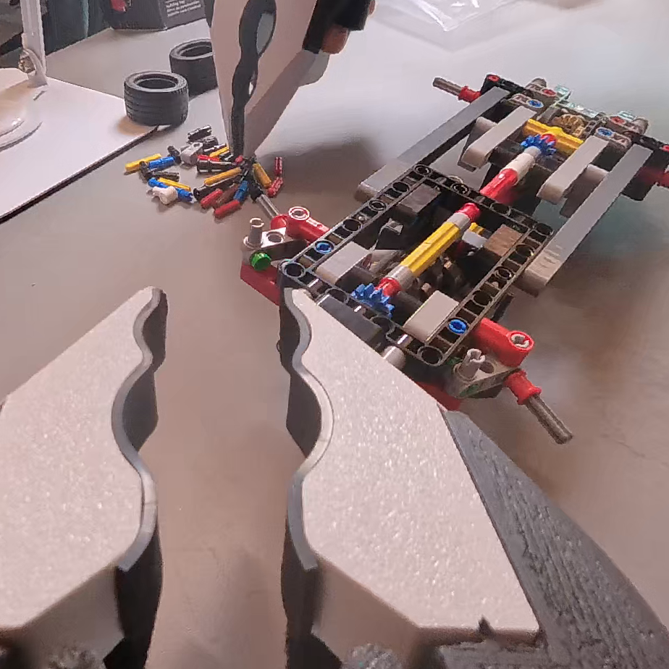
point (303, 436) distance from lens = 109 mm.
the grey table at pixel (659, 520) compared to point (146, 220), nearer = The grey table at pixel (659, 520).
nearer the camera, the lego chassis at pixel (471, 242) or point (383, 75) = The lego chassis at pixel (471, 242).
point (550, 60) distance from lens = 442 mm.
nearer of point (616, 261) and point (1, 560) = Point (1, 560).
